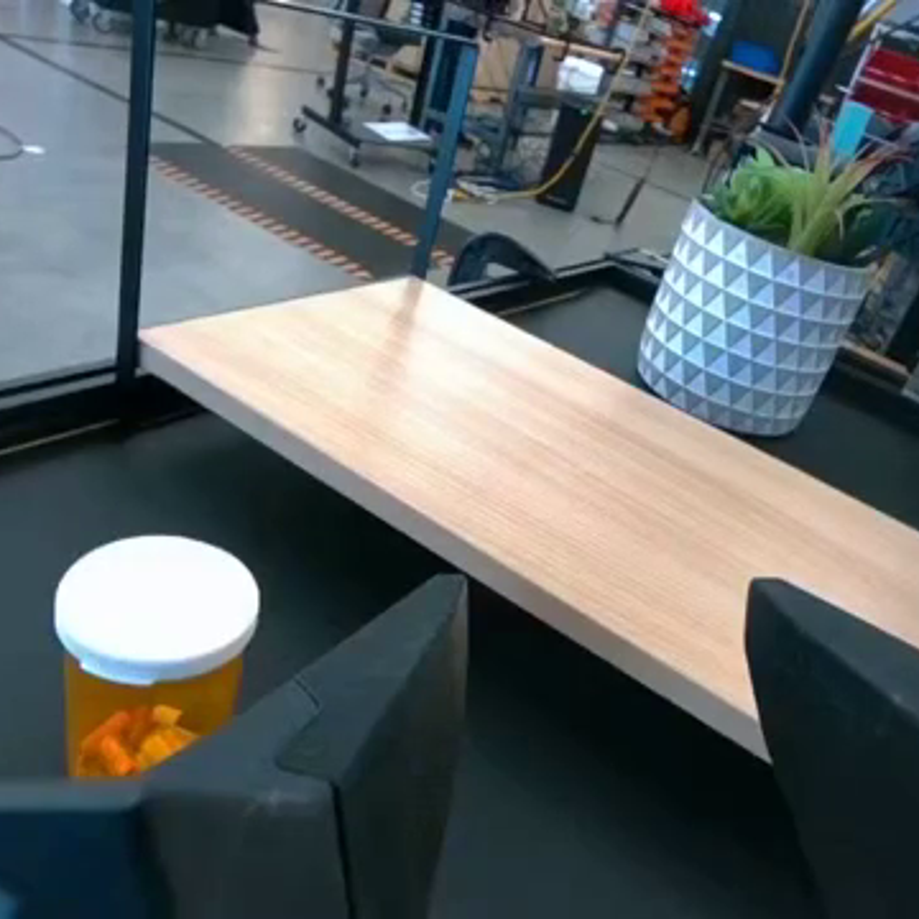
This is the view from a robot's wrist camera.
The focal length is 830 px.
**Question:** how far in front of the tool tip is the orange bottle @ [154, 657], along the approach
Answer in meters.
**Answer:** 0.058 meters.

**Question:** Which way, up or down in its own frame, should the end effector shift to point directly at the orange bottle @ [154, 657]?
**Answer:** Down.

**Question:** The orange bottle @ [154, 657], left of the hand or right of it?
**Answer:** Left.

